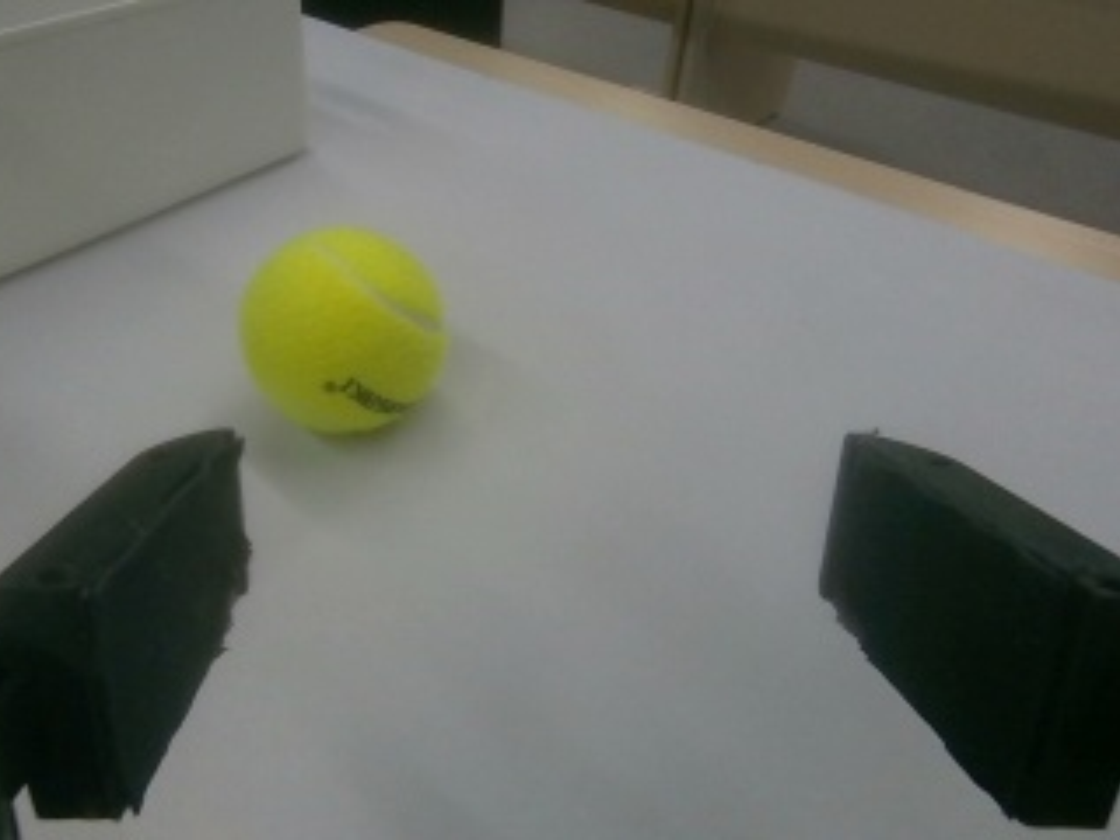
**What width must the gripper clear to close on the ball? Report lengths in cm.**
6.3 cm.

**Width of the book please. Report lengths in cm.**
I don't see the book anywhere in the frame.

